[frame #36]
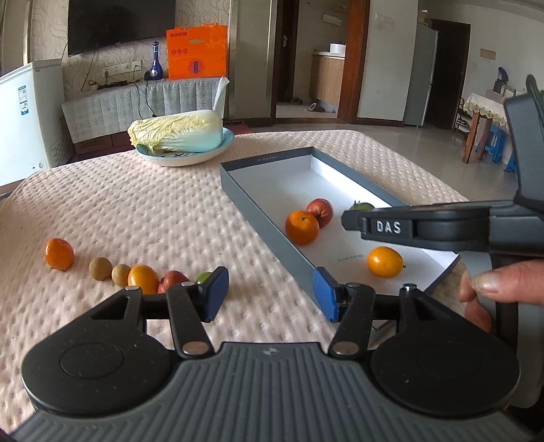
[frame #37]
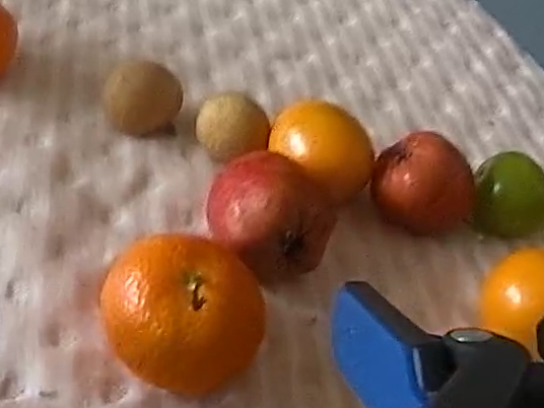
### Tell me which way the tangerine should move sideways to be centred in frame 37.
right

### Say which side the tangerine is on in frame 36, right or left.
right

